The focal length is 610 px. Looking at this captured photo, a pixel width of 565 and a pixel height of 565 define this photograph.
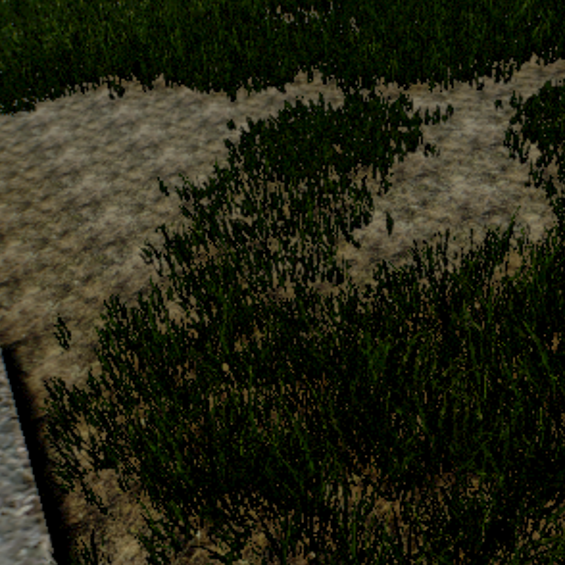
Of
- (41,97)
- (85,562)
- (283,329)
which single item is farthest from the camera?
(41,97)

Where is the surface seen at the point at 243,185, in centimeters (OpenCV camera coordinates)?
(-37, -98, 636)

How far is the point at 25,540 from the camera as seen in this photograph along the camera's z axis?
3.33 m

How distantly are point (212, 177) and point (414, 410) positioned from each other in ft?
13.7

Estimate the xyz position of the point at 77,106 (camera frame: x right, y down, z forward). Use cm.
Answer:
(-301, -261, 963)

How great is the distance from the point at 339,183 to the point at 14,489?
3.89 m

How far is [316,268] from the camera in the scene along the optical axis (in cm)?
503

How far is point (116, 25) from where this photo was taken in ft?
38.9

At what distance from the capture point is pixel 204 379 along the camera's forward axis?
4095 millimetres

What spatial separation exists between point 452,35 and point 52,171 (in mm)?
5973

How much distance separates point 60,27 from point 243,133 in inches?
252

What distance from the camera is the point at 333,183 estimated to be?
20.1 feet

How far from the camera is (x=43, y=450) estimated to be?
4.11 m

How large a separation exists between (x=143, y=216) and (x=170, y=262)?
120 centimetres

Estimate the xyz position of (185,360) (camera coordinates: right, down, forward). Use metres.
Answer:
(-0.68, 0.57, 4.49)

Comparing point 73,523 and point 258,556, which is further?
point 73,523

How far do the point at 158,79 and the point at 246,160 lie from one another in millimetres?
4220

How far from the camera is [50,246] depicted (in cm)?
628

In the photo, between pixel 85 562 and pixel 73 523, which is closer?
pixel 85 562

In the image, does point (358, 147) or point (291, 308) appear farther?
point (358, 147)

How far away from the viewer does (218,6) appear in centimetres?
1222

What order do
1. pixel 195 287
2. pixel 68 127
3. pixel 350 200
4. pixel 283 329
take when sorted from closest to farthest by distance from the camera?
1. pixel 283 329
2. pixel 195 287
3. pixel 350 200
4. pixel 68 127

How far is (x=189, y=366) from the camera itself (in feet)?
14.4
